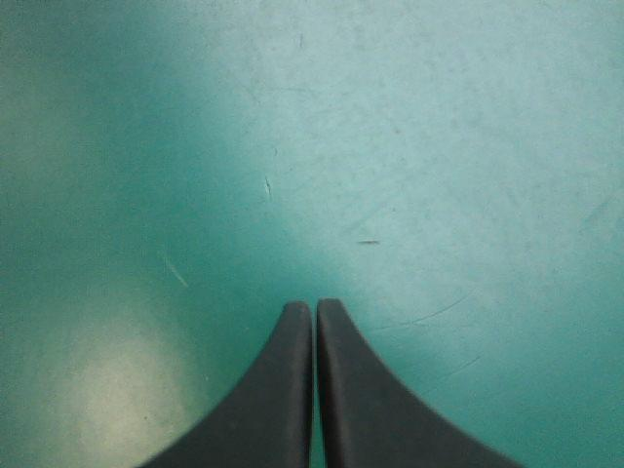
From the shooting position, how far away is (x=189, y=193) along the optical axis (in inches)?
8.07

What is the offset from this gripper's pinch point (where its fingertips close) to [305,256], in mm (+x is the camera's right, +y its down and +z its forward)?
(-3, -12, 81)

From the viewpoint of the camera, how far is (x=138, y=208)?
0.670 ft

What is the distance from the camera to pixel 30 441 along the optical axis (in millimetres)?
191

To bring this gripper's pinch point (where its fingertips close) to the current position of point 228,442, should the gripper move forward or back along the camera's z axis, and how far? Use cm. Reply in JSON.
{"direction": "back", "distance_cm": 5.6}

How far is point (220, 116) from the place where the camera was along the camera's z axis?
210mm

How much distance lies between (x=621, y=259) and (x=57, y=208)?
23.5 cm

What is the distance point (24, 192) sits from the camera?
20.5 cm

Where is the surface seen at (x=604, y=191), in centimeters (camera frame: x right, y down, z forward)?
(12.3, -0.8, 20.3)

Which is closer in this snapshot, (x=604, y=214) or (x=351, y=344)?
(x=351, y=344)

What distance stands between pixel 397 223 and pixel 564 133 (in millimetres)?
81

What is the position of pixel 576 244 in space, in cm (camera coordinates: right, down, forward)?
(11.1, 1.4, 20.1)

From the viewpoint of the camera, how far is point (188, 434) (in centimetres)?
6.7

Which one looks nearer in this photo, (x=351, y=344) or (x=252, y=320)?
(x=351, y=344)

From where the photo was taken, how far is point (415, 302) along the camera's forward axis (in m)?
0.198

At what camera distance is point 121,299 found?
0.199m

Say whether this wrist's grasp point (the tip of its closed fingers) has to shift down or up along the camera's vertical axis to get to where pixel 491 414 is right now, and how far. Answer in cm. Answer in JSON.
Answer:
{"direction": "down", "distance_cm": 4.9}

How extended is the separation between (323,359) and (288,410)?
0.94 inches

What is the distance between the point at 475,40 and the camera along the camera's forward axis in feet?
0.696

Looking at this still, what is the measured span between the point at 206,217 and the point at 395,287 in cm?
8.4

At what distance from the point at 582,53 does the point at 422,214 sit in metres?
0.099

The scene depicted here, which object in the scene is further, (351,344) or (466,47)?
(466,47)

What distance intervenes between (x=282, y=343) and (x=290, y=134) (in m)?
0.129

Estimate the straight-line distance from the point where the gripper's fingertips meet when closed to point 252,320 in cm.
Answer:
8.2

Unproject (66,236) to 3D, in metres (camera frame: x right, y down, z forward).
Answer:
(-0.101, 0.011, 0.203)
